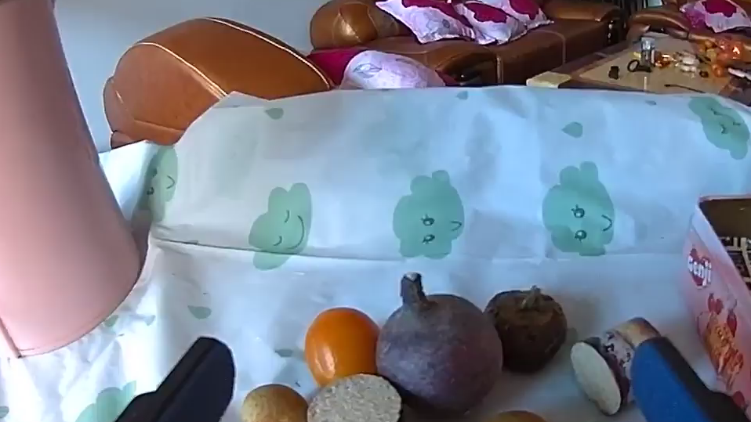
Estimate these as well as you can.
(1) In pixel coordinates, is x of the tall pink kettle minus x of the large purple fruit near (x=437, y=346) positive or negative?
Solution: negative
(2) If a card slides sideways across the lens and the tall pink kettle is still visible after the dark brown fruit near (x=529, y=321) is hidden, which side did the card come from, left or right?
Solution: right
(3) If a hand at the photo's centre reaches for the dark brown fruit near (x=529, y=321), does it go right or left?
Solution: right
